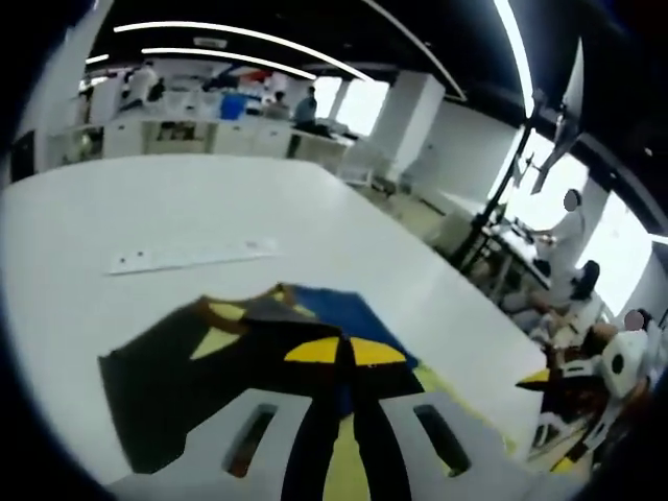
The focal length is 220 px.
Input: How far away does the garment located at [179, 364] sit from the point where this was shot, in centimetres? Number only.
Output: 14.8
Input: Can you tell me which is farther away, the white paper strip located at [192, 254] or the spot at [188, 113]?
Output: spot at [188, 113]
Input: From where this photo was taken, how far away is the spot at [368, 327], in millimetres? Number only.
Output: 285
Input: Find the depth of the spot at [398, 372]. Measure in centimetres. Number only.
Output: 7.4
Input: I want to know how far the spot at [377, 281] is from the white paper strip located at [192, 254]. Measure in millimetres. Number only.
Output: 314
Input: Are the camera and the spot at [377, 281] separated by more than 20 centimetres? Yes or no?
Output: Yes
